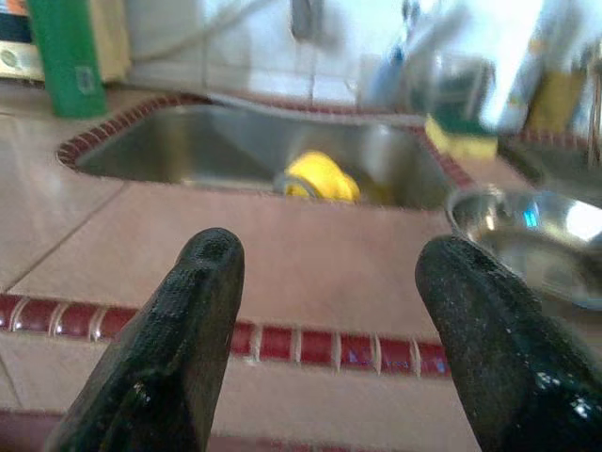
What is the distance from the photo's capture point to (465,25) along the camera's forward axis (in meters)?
0.60

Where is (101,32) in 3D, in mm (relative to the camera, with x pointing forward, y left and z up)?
(509, 272, 257)

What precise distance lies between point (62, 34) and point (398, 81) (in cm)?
44.5

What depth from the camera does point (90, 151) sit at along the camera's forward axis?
387mm

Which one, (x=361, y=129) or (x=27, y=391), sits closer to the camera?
(x=27, y=391)

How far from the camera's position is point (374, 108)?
2.019ft

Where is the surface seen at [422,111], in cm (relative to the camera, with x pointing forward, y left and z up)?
(56.1, -17.5, 16.7)

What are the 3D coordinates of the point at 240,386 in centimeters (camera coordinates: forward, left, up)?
(18.7, 3.1, -8.0)

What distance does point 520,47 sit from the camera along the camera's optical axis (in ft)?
1.75

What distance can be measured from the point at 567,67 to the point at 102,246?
0.74 m

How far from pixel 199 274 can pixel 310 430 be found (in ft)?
0.54

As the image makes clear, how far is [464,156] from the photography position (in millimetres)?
457

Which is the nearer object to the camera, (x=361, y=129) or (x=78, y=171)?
(x=78, y=171)

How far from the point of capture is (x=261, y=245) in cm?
24.9

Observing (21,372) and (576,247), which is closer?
(21,372)

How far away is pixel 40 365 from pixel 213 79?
1.856 feet

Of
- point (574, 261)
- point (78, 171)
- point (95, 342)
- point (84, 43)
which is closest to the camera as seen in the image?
point (95, 342)

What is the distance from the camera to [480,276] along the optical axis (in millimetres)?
79

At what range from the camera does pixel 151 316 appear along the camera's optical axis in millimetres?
66

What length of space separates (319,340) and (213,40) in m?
0.59

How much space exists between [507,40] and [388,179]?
0.26 m

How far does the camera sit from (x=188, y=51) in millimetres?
633

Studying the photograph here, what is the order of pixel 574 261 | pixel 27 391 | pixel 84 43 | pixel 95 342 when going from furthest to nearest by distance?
pixel 84 43, pixel 574 261, pixel 27 391, pixel 95 342
